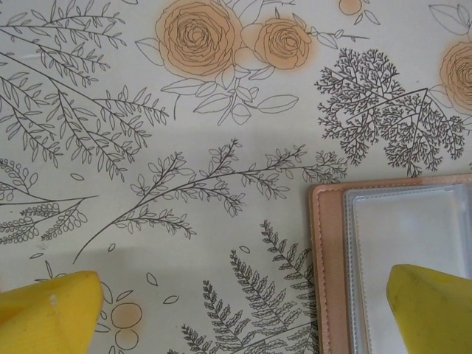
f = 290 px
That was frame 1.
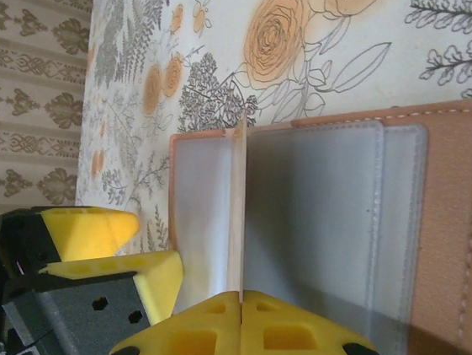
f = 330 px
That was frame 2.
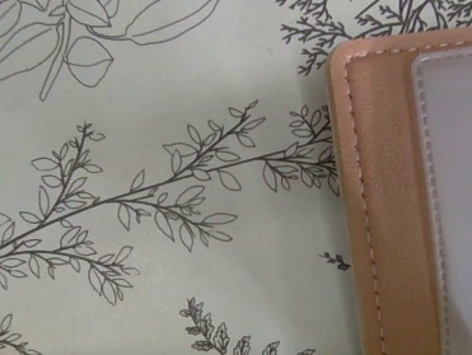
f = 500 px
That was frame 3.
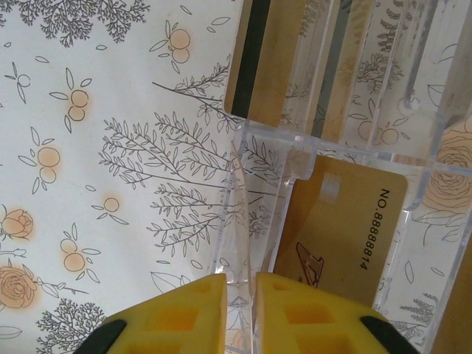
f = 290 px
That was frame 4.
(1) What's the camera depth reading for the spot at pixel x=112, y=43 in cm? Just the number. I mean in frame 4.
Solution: 14.5
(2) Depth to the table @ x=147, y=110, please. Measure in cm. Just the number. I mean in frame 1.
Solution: 12.9
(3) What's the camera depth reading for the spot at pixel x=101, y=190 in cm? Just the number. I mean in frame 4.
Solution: 15.7
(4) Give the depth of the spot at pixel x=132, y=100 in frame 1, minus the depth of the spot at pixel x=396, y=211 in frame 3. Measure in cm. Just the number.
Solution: 3.6
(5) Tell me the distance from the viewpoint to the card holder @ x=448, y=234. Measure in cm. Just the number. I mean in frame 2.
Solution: 7.2
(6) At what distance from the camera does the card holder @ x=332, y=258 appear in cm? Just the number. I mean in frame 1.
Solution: 13.3
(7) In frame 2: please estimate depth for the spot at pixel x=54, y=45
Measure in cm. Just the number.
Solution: 60.3
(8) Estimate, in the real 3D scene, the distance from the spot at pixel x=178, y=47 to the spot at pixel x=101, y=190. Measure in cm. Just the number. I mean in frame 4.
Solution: 8.6
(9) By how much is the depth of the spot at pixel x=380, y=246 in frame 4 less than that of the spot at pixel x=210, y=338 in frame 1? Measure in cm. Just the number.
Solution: 4.6
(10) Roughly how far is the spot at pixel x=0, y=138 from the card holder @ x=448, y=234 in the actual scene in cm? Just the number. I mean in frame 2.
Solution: 66.3
